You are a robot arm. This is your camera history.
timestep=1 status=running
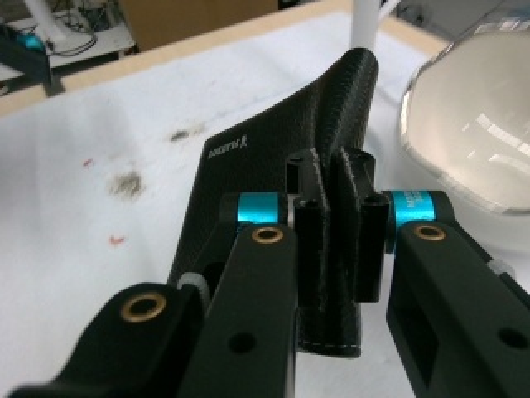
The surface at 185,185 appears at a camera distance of 0.290 m.
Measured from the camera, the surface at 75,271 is 0.248 m away.
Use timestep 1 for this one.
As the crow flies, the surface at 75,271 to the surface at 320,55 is 0.327 m.
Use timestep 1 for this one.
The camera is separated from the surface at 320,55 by 0.410 m.
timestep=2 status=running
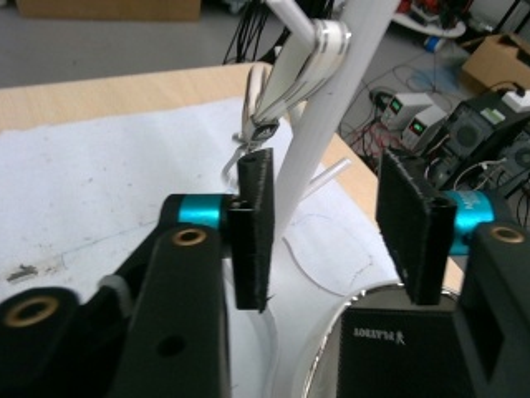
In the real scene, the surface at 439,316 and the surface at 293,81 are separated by 0.137 m, point to point.
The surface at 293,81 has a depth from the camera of 0.162 m.
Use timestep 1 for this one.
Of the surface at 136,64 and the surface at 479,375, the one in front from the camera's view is the surface at 479,375.
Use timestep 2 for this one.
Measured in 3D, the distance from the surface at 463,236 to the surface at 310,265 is 0.225 m.
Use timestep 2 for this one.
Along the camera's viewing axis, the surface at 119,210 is 0.309 m out.
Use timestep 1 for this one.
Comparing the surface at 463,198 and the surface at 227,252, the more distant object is the surface at 463,198.
